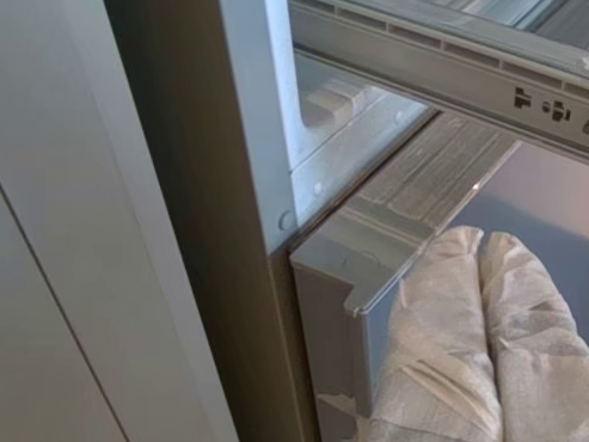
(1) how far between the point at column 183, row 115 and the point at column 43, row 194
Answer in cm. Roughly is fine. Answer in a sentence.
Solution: A string stretched from the point at column 183, row 115 to the point at column 43, row 194 would measure 9 cm.
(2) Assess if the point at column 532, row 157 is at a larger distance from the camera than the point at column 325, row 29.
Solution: yes
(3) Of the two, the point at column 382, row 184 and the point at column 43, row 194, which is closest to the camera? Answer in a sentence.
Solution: Of the point at column 382, row 184 and the point at column 43, row 194, the lower depth value goes to the point at column 43, row 194.
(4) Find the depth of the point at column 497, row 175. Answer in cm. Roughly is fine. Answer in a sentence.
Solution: From where the picture was taken, the point at column 497, row 175 is about 49 cm away.
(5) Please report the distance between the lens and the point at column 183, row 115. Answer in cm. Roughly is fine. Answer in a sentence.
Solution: Seen from the camera, the point at column 183, row 115 lies at a depth of 39 cm.
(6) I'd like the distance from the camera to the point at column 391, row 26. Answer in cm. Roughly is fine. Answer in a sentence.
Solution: Looking through the camera, the point at column 391, row 26 is about 40 cm away.
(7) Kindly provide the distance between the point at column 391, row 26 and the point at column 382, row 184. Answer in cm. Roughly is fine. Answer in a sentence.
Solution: The point at column 382, row 184 lies at a distance from the point at column 391, row 26 of about 11 cm.
